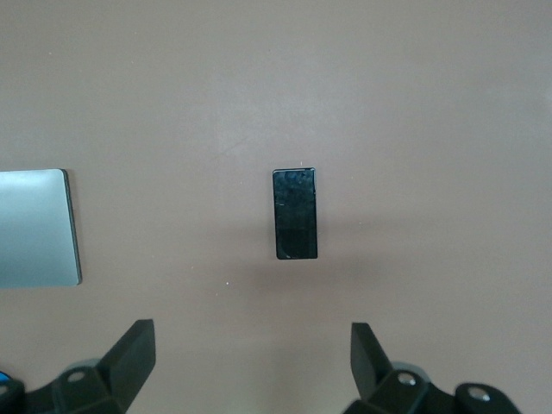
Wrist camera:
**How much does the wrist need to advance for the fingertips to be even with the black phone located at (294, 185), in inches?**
16.5 in

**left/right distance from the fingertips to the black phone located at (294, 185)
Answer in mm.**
Right 43 mm

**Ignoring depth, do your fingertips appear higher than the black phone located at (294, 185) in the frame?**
No

